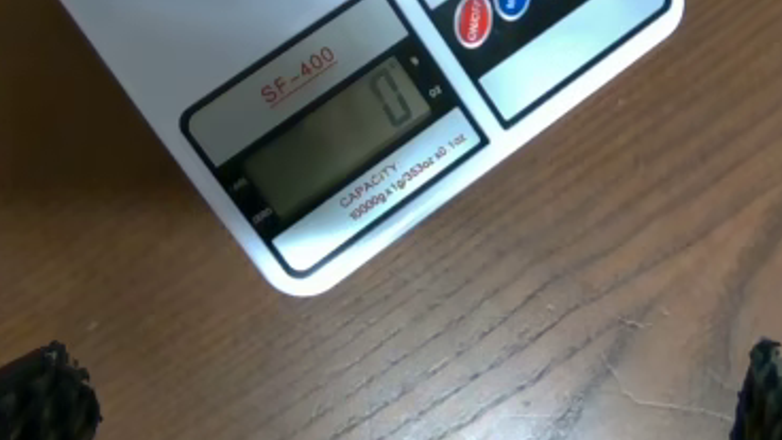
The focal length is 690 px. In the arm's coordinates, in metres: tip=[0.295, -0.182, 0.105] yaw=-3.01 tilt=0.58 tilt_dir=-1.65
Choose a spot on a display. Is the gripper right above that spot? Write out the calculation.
Display: pixel (375, 111)
Going straight down, the gripper lands at: (363, 308)
Error right in the image ≈ 0.000 m
Error up in the image ≈ 0.056 m
Image right, in the arm's axes = (cos(yaw), sin(yaw)) = (cos(-3.01), sin(-3.01)) = (-0.991, -0.131)
Image up, in the arm's axes = (-sin(yaw), cos(yaw)) = (0.131, -0.991)
Move = error right × image right + error up × image up = 0.000 × (-0.991, -0.131) + 0.056 × (0.131, -0.991) = (0.007, -0.055) m
Target = tip + move = (0.295, -0.182) + (0.007, -0.055) = (0.302, -0.237) m
Length of the move = √(0.007² + (-0.055)²) = 0.055 m
Lined up (within 0.02 m)? 0.055 ≥ 0.02, so no
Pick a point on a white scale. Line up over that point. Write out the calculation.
White scale: pixel (351, 37)
Going straight down, the gripper lands at: (363, 308)
Error right in the image ≈ -0.007 m
Error up in the image ≈ 0.077 m
Image right, in the arm's axes = (cos(yaw), sin(yaw)) = (cos(-3.01), sin(-3.01)) = (-0.991, -0.131)
Image up, in the arm's axes = (-sin(yaw), cos(yaw)) = (0.131, -0.991)
Move = error right × image right + error up × image up = -0.007 × (-0.991, -0.131) + 0.077 × (0.131, -0.991) = (0.017, -0.075) m
Target = tip + move = (0.295, -0.182) + (0.017, -0.075) = (0.312, -0.257) m
Length of the move = √(0.017² + (-0.075)²) = 0.077 m
Lined up before the move (within 0.02 m)? 0.077 ≥ 0.02, so no
